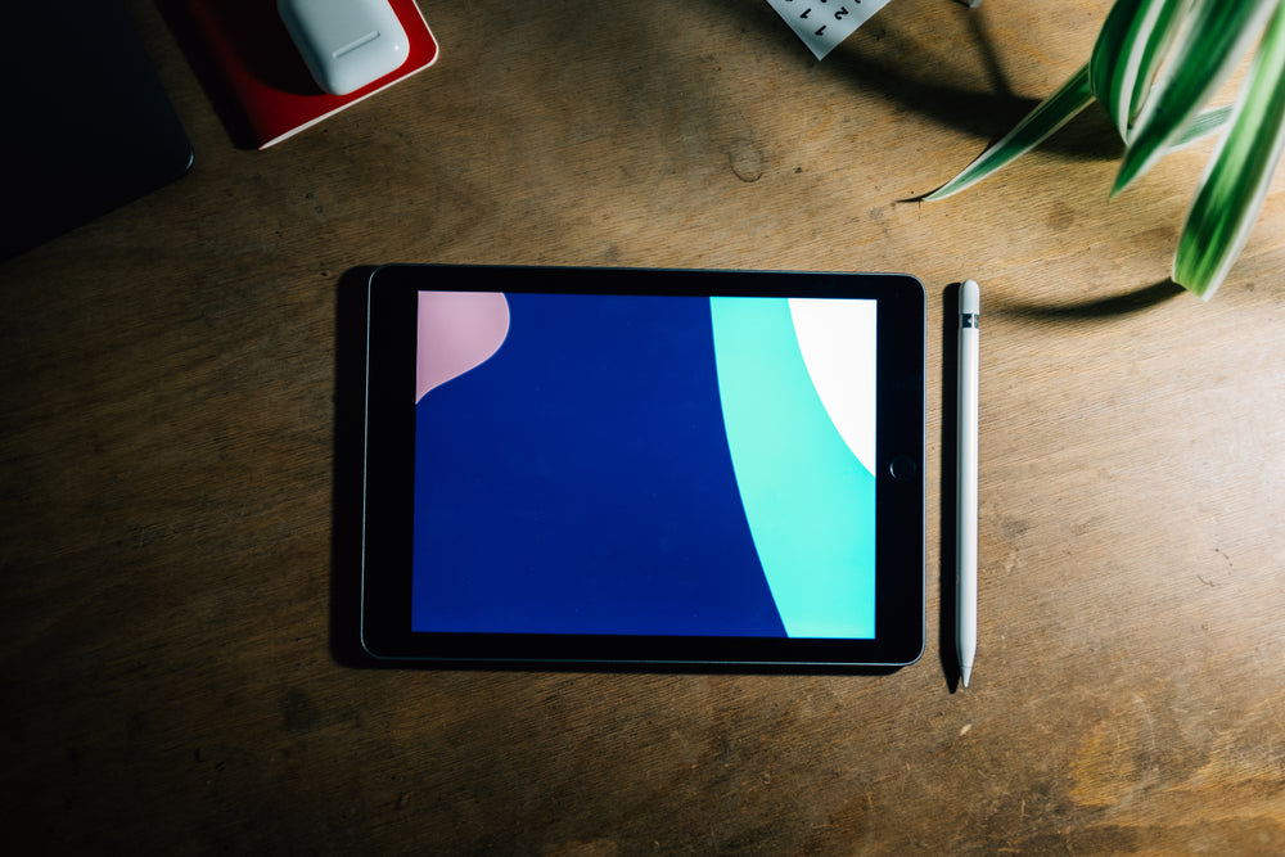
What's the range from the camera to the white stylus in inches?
The camera is 16 inches from the white stylus.

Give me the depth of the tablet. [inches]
It's roughly 15 inches from the lens.

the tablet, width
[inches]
Close to 7 inches.

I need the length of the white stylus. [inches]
around 7 inches

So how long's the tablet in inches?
I'd guess 9 inches.

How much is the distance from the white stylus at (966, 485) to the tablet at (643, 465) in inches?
Best guess: 6 inches.

